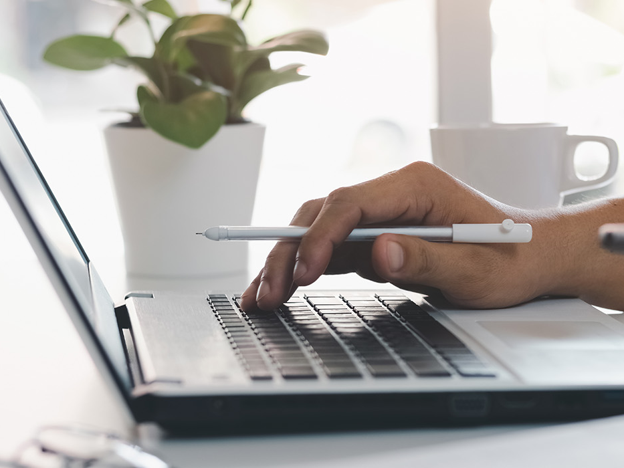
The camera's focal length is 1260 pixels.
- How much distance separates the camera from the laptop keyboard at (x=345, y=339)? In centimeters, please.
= 51.7
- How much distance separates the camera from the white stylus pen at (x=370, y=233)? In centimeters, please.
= 62.5
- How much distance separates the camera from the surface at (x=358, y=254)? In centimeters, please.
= 68.1
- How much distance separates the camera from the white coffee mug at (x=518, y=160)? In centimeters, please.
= 83.4
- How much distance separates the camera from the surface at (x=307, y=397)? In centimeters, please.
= 43.3
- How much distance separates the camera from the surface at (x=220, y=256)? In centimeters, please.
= 85.3
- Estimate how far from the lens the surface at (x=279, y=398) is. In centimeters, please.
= 43.1
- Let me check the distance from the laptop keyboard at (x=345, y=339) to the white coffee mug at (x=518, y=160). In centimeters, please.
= 34.4
